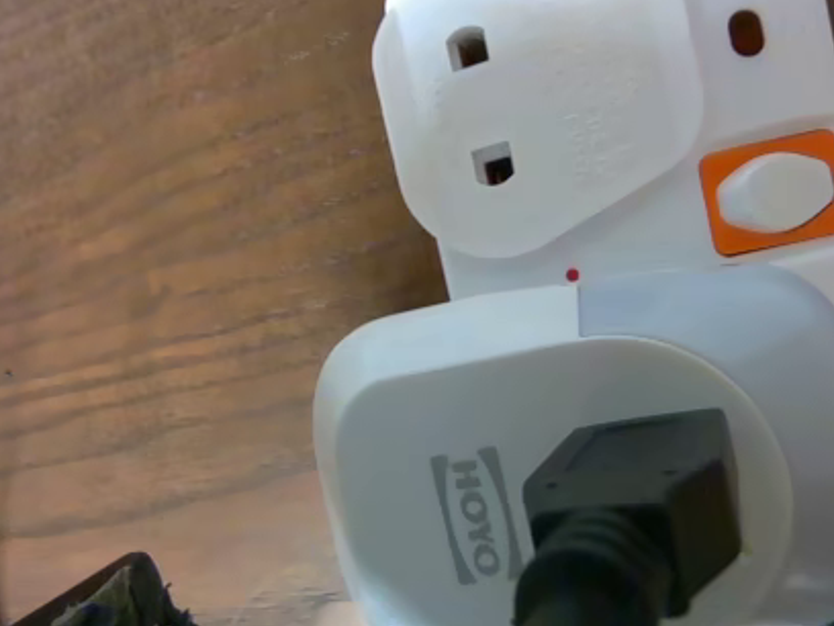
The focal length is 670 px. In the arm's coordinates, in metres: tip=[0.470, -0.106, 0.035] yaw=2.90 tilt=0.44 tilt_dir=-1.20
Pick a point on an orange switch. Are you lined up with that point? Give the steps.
Orange switch: at (771, 195)
Where the gripper would land: (466, 587)
Offset right in the image ≈ 0.041 m
Offset up in the image ≈ 0.058 m
Image right, in the arm's axes = (cos(yaw), sin(yaw)) = (cos(2.90), sin(2.90)) = (-0.971, 0.239)
Image up, in the arm's axes = (-sin(yaw), cos(yaw)) = (-0.239, -0.971)
Move = offset right × image right + offset up × image up = 0.041 × (-0.971, 0.239) + 0.058 × (-0.239, -0.971) = (-0.054, -0.047) m
Goal = tip + move = (0.470, -0.106) + (-0.054, -0.047) = (0.416, -0.153) m
Length of the move = √((-0.054)² + (-0.047)²) = 0.072 m
Lined up (within 0.02 m)? 0.072 ≥ 0.02, so no
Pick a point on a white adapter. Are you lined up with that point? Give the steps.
White adapter: at (434, 418)
Where the gripper would land: (466, 587)
Offset right in the image ≈ 0.000 m
Offset up in the image ≈ 0.027 m
Image right, in the arm's axes = (cos(yaw), sin(yaw)) = (cos(2.90), sin(2.90)) = (-0.971, 0.239)
Image up, in the arm's axes = (-sin(yaw), cos(yaw)) = (-0.239, -0.971)
Move = offset right × image right + offset up × image up = 0.000 × (-0.971, 0.239) + 0.027 × (-0.239, -0.971) = (-0.006, -0.026) m
Goal = tip + move = (0.470, -0.106) + (-0.006, -0.026) = (0.464, -0.132) m
Length of the move = √((-0.006)² + (-0.026)²) = 0.027 m
Lined up (within 0.02 m)? 0.027 ≥ 0.02, so no
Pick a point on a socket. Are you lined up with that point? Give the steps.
Socket: at (781, 52)
Where the gripper would land: (466, 587)
Offset right in the image ≈ 0.042 m
Offset up in the image ≈ 0.078 m
Image right, in the arm's axes = (cos(yaw), sin(yaw)) = (cos(2.90), sin(2.90)) = (-0.971, 0.239)
Image up, in the arm's axes = (-sin(yaw), cos(yaw)) = (-0.239, -0.971)
Move = offset right × image right + offset up × image up = 0.042 × (-0.971, 0.239) + 0.078 × (-0.239, -0.971) = (-0.059, -0.066) m
Goal = tip + move = (0.470, -0.106) + (-0.059, -0.066) = (0.411, -0.172) m
Length of the move = √((-0.059)² + (-0.066)²) = 0.089 m
Lined up (within 0.02 m)? 0.089 ≥ 0.02, so no
